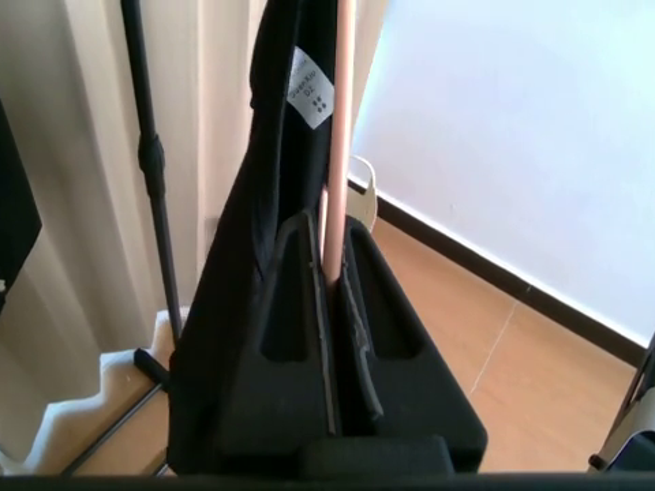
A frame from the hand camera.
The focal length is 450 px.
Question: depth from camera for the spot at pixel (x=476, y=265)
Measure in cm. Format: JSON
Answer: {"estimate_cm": 165.4}

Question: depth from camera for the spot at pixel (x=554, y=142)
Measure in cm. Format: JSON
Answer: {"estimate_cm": 126.0}

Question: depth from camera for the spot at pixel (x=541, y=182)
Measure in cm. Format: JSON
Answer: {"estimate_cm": 134.6}

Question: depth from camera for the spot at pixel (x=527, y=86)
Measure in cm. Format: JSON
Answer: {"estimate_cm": 122.7}

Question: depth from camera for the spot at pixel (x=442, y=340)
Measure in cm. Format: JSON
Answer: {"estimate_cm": 146.6}

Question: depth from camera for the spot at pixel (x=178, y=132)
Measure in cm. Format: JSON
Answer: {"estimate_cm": 87.5}

